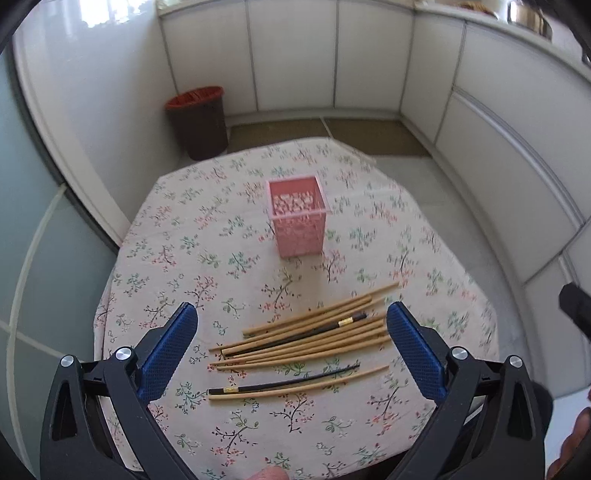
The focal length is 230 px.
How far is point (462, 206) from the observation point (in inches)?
31.26

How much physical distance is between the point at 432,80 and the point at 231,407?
1.301 m

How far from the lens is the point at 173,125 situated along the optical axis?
35.33 inches

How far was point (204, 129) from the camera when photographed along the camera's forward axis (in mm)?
865

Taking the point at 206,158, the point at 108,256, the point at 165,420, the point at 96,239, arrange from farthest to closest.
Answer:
the point at 206,158 > the point at 108,256 > the point at 96,239 > the point at 165,420

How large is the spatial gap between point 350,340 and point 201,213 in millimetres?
352

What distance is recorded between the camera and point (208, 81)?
2.954 feet

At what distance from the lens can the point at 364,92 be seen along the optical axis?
104.1 centimetres

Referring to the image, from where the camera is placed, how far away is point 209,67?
2.743ft

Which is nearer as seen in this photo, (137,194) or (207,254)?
(207,254)

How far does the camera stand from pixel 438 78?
27.55 inches

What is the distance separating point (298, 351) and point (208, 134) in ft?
3.102

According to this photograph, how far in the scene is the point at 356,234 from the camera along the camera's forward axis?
39.3cm

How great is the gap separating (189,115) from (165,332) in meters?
0.962

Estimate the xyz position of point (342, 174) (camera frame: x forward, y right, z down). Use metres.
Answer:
(0.490, 0.102, -0.143)

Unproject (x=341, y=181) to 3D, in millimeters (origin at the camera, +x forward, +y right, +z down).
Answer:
(478, 98, -123)

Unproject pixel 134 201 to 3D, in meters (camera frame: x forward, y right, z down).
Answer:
(0.635, -0.535, -0.129)

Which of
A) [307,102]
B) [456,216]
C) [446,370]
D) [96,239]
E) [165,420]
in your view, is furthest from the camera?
[307,102]

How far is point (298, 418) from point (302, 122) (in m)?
1.266

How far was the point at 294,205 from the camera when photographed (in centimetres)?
36.7

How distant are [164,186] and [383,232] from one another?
1.616ft

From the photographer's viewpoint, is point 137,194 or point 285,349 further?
point 137,194

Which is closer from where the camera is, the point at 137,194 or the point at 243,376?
the point at 243,376
